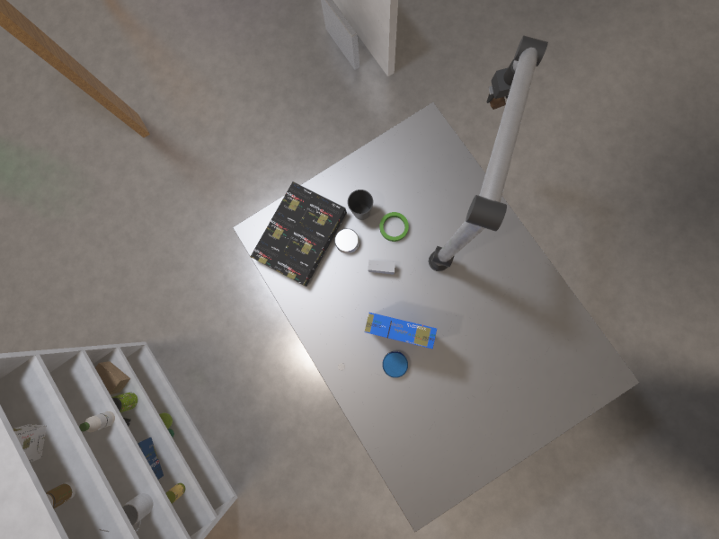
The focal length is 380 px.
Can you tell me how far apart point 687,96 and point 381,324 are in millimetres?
2211

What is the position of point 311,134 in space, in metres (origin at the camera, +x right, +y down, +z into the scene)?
(-0.264, -0.744, 2.083)

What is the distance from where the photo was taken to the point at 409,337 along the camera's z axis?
3.310ft

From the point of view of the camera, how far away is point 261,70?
2.154 metres

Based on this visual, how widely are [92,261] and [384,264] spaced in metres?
1.716

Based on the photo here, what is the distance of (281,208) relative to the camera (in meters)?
1.310

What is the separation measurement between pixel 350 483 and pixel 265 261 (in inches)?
47.88

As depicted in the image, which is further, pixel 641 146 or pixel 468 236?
pixel 641 146

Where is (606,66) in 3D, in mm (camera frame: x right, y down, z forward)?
(1333, -1100, 2047)

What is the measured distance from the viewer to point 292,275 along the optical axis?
127.6 cm

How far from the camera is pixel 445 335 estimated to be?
1.279 metres

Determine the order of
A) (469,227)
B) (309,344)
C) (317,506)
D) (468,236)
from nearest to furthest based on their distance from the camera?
(469,227)
(468,236)
(309,344)
(317,506)

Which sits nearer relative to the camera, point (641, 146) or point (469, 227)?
point (469, 227)

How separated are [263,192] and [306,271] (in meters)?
0.947

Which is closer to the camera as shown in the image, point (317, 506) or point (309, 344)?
point (309, 344)

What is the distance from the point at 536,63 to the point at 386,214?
2.011 feet

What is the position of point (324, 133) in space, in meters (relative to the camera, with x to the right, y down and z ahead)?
(-0.190, -0.747, 2.080)

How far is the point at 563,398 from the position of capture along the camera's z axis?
48.47 inches

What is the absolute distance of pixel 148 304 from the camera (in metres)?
1.999

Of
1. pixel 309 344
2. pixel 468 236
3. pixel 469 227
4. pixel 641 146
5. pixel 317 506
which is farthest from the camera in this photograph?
pixel 641 146

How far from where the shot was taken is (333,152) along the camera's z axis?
206.2 centimetres

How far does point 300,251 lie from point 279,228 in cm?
11.0

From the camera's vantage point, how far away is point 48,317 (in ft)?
6.621
